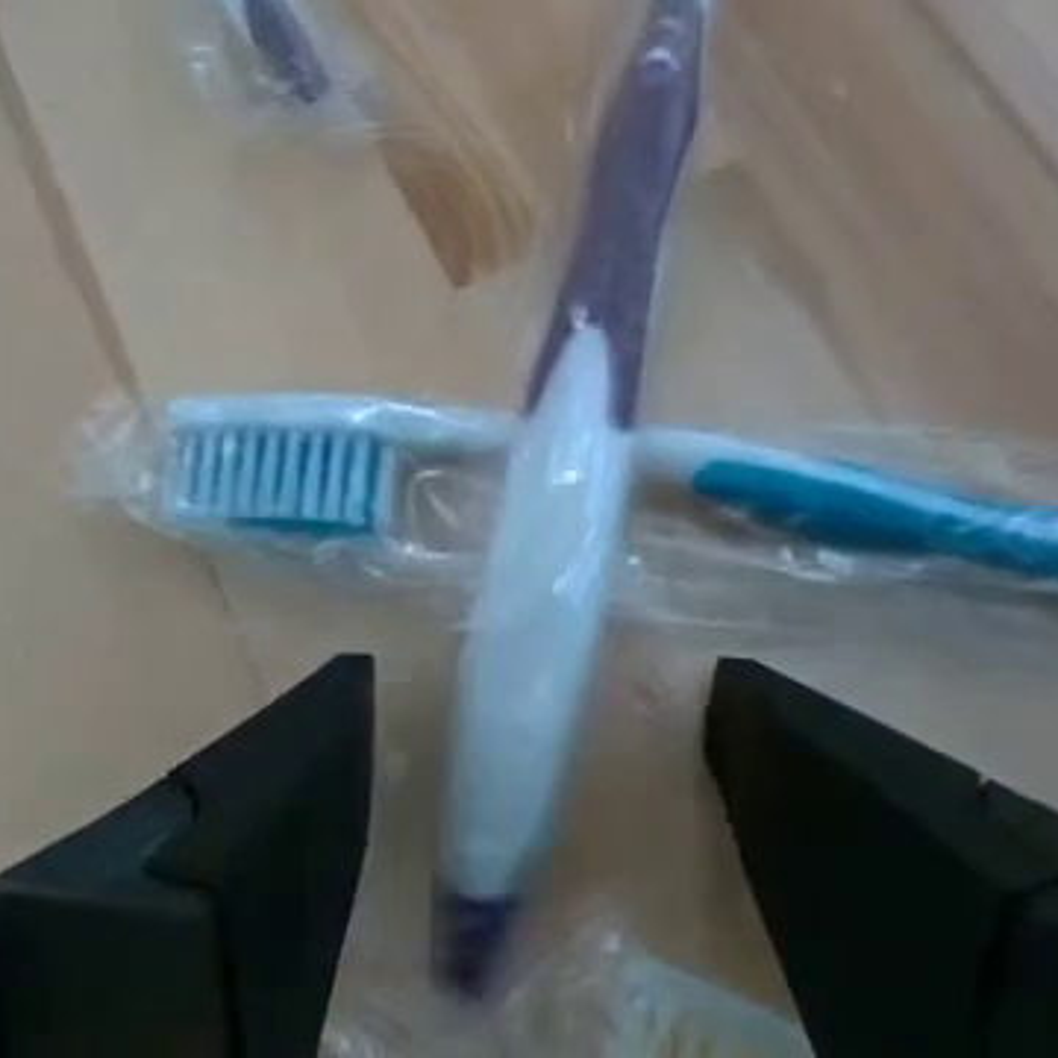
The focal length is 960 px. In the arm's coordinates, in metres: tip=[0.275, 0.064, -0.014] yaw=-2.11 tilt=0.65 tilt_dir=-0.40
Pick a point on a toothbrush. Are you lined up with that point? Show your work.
Toothbrush: at (527, 665)
Spot straight below the gripper: (550, 695)
Offset right in the image: about -0.002 m
Offset up in the image: about 0.003 m
Image right, in the arm's axes = (cos(yaw), sin(yaw)) = (cos(-2.11), sin(-2.11)) = (-0.513, -0.858)
Image up, in the arm's axes = (-sin(yaw), cos(yaw)) = (0.858, -0.513)
Move = offset right * image right + offset up * image up = -0.002 * (-0.513, -0.858) + 0.003 * (0.858, -0.513) = (0.004, 0.000) m
Goal = tip + move = (0.275, 0.064) + (0.004, 0.000) = (0.279, 0.064) m
Distance to move = sqrt(0.004^2 + 0.000^2) = 0.004 m
Lined up (within 0.02 m)? 0.004 < 0.02, so yes
